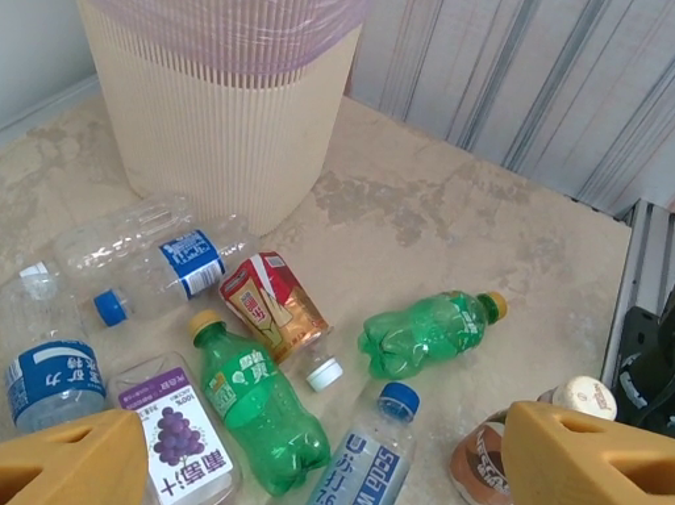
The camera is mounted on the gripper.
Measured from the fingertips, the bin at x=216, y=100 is 13.9 inches away.
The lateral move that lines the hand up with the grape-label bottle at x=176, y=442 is 4.1 inches left.
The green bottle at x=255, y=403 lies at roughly 15.2 inches from the camera.
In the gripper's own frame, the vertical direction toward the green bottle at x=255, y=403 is down.
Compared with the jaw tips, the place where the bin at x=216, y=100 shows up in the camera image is higher.
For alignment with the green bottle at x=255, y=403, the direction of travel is left.
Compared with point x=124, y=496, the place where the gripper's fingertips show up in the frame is higher.
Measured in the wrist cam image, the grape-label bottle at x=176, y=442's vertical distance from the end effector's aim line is 8.8 inches down.
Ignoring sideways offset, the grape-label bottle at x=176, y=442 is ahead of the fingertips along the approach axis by 7.9 inches.
